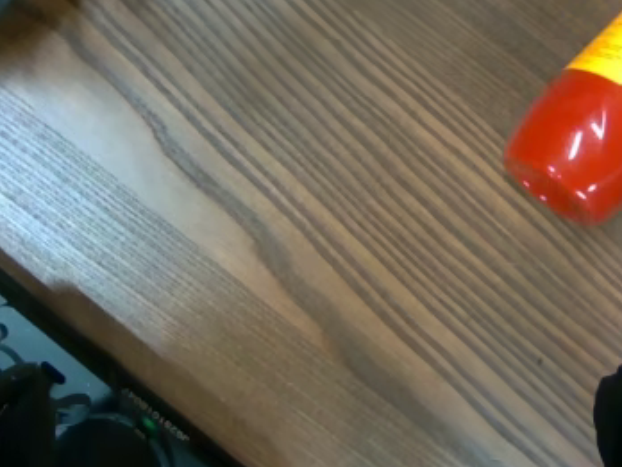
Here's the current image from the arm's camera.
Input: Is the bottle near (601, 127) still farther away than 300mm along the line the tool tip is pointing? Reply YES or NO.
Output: NO
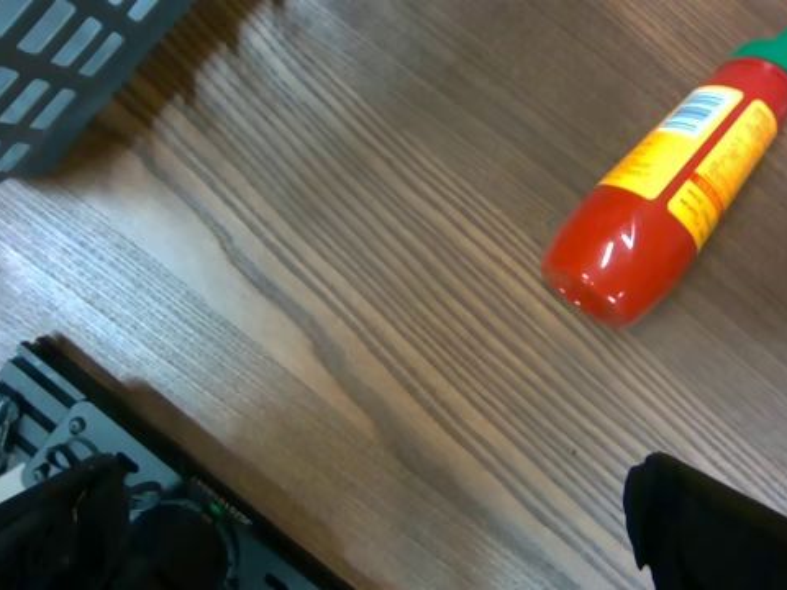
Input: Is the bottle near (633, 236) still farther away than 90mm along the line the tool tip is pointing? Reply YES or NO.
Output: YES
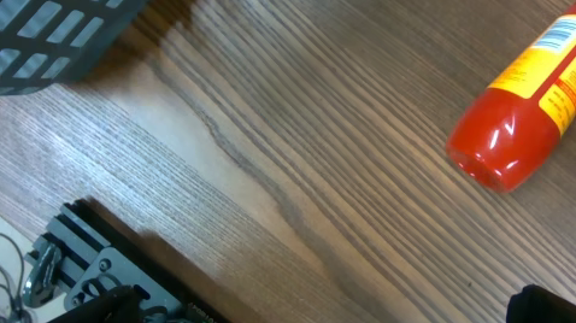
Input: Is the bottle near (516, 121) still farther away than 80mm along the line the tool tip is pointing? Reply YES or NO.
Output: YES
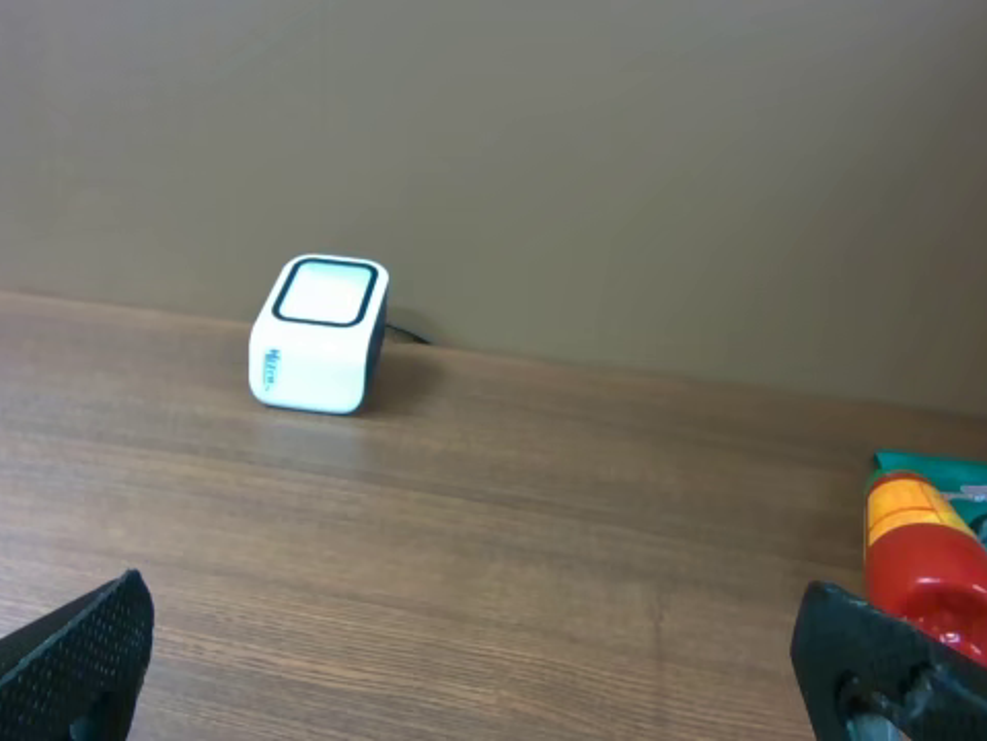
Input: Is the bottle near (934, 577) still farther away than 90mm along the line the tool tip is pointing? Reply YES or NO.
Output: YES
